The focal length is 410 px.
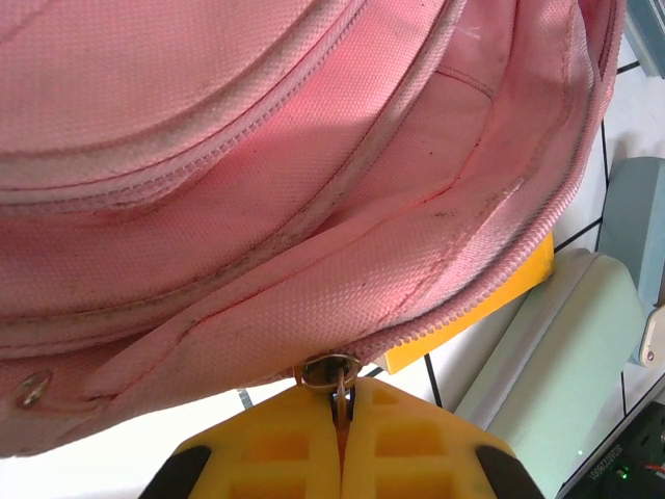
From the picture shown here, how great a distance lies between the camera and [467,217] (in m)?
0.091

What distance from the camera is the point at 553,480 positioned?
233 mm

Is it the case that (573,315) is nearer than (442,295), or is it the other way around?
(442,295)

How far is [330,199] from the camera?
0.110 metres

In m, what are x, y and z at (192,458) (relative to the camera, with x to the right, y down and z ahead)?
(-0.020, 0.030, 0.060)

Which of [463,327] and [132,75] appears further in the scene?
[463,327]

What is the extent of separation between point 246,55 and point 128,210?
1.81 inches

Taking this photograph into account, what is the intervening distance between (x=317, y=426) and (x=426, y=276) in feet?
0.116

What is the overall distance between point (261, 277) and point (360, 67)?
0.066 meters

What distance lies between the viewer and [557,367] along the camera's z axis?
0.752 feet

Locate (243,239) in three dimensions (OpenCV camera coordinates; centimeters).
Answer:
(-2.1, -0.3, 9.9)

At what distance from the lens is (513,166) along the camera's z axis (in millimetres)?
108

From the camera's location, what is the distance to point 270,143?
106mm

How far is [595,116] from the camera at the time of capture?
0.371ft

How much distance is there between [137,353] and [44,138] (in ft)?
0.158

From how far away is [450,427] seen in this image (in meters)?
0.069

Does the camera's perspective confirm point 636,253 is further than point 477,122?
Yes

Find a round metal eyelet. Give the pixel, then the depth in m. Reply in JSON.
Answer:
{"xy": [31, 390], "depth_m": 0.081}
